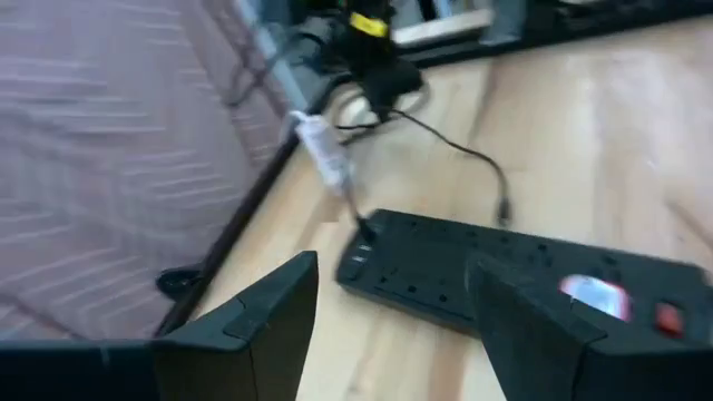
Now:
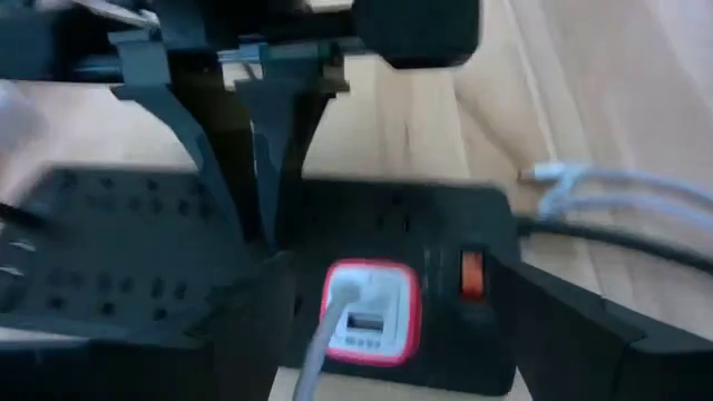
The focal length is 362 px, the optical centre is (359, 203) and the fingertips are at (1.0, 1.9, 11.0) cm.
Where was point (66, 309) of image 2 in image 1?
[386, 284]
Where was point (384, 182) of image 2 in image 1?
[599, 247]
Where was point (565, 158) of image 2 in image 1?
out of view
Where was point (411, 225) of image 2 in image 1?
[622, 279]
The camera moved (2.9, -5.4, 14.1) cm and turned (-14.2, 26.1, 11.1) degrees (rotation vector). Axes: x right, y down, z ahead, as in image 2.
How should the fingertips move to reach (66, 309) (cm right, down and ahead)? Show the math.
In image 1: (386, 284)
Lens distortion: small
With the camera's turn undone = (386, 284) rotated by (14.2, -26.1, -11.1) degrees = (223, 204)
Disparity in x = 223 - 66 = 157 px
Pixels from centre = 223 - 359 = -136 px
Depth = (focal length × move right - pixels from centre × move ahead) / disparity = (362 × 2.9 - (-136) × 14.1) / 157 = (1049.8 - (-1917.6)) / 157 = 2967.4 / 157 = 18.9 cm
Right of the camera ≈ -15.5 cm
Down from the camera ≈ 5.6 cm
Offset = (right, down, depth) - fingertips = (-15.5, 5.6, 18.9) - (1.0, 1.9, 11.0) = (-16.5, 3.7, 7.9) cm
Would closing now pinch that exact spot? no
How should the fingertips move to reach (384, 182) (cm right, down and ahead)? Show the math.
In image 1: (599, 247)
Lens distortion: small
With the camera's turn undone = (599, 247) rotated by (14.2, -26.1, -11.1) degrees = (403, 131)
Disparity in y = 131 - 182 = -51 px
Pixels from centre = 131 - 203 = -72 px
Depth = (focal length × move down - pixels from centre × move ahead) / disparity = (362 × (-5.4) - (-72) × 14.1) / (-51) = (-1954.8 - (-1015.2)) / (-51) = -939.6 / (-51) = 18.4 cm
Right of the camera = (x - centre x) × depth / focal length = (384 - 359) × 18.4 / 362 = 1.3 cm
Down from the camera = (y - centre y) × depth / focal length = (182 - 203) × 18.4 / 362 = -1.1 cm
Offset = (right, down, depth) - fingertips = (1.3, -1.1, 18.4) - (1.0, 1.9, 11.0) = (0.3, -3.0, 7.4) cm
Would closing now pinch that exact spot? no
